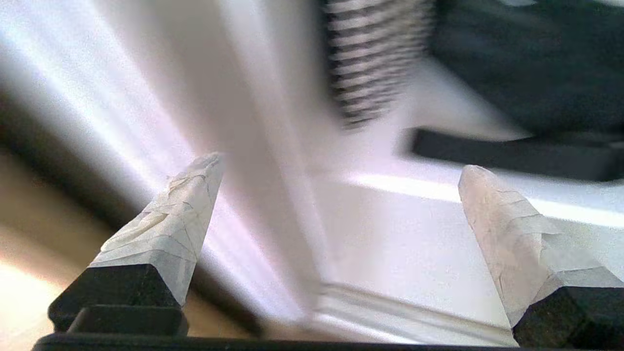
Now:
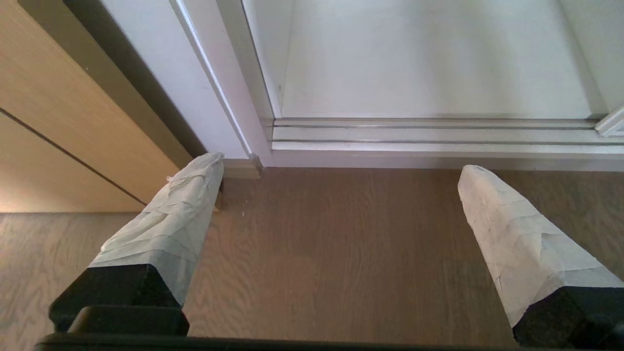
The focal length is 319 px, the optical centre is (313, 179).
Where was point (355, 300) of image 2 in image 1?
out of view
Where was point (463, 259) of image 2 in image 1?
out of view
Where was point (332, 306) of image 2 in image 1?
out of view
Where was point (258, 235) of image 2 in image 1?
out of view
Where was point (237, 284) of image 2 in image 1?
out of view
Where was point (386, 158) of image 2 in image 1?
out of view
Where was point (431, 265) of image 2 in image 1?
out of view
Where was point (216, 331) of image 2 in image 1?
out of view
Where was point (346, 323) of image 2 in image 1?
out of view
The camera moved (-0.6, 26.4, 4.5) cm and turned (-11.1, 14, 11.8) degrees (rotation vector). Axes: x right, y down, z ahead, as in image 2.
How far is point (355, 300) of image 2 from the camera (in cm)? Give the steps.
Same point in image 1: out of view, so can't triangulate
Depth ≈ 67.7 cm
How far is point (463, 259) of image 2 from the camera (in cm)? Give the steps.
Same point in image 1: out of view, so can't triangulate
Depth ≈ 70.3 cm
